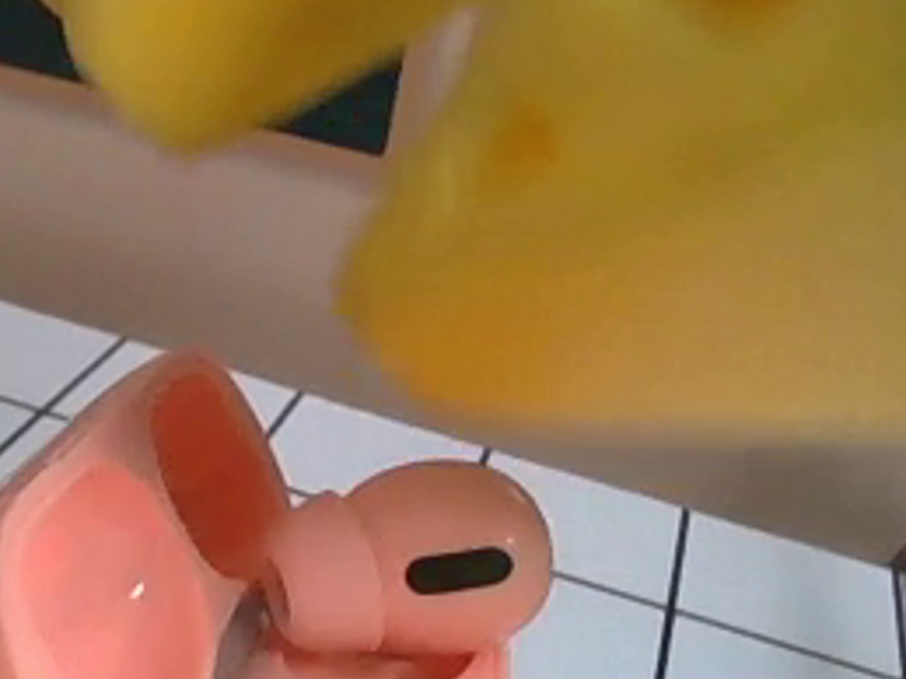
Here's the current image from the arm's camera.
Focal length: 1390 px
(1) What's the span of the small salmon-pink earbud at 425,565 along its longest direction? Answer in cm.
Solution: 2.1 cm
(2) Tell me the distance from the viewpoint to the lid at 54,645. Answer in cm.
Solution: 8.0 cm
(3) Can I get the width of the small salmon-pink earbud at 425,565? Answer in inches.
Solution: 0.6 in
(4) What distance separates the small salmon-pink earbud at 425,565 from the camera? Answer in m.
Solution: 0.104 m
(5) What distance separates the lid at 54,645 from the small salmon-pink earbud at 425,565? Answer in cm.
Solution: 3.3 cm
